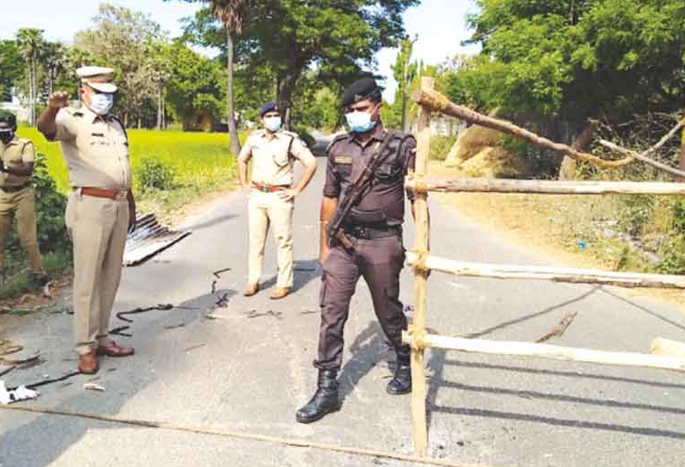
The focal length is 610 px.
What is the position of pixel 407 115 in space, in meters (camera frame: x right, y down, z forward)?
(5.05, -9.24, 47.45)

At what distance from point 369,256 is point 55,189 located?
6.02 metres

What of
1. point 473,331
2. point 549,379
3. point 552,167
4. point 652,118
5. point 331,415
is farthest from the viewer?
point 552,167

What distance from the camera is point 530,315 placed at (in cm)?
587

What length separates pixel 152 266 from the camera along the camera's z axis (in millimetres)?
7369

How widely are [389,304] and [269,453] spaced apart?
44.6 inches

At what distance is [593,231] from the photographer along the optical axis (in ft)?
31.5

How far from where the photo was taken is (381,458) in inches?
124

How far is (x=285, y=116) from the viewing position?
3651cm

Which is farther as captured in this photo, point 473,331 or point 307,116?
point 307,116

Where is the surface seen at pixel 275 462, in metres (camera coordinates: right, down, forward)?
(-0.34, 1.16, 3.05)

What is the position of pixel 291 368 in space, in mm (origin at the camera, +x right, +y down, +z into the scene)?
(-363, 963, 4302)

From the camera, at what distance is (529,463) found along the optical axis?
3154mm

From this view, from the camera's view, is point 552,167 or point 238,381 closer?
point 238,381

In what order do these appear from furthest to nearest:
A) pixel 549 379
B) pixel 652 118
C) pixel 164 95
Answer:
pixel 164 95, pixel 652 118, pixel 549 379

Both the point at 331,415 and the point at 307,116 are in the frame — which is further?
the point at 307,116

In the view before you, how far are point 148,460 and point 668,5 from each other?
39.8 ft

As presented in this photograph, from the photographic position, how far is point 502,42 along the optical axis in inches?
569

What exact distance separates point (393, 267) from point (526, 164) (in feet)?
55.7

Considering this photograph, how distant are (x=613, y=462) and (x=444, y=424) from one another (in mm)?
908

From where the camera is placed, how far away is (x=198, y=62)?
217 feet

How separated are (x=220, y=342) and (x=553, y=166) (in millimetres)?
15370

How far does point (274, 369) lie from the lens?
4.27m
